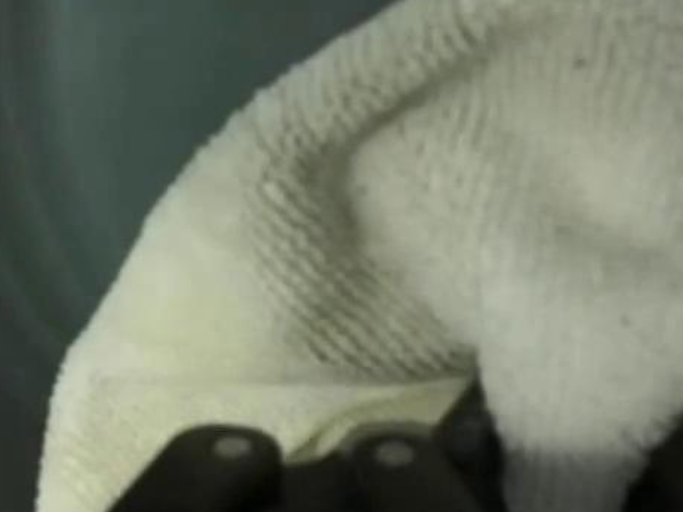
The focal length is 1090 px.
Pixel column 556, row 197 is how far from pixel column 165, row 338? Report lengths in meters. 0.054
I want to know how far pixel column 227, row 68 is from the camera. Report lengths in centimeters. 19.5
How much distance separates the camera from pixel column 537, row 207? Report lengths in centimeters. 13.3
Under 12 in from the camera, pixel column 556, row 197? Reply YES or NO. YES
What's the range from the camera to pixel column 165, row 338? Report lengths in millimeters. 144
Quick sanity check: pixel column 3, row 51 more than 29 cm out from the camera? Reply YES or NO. NO
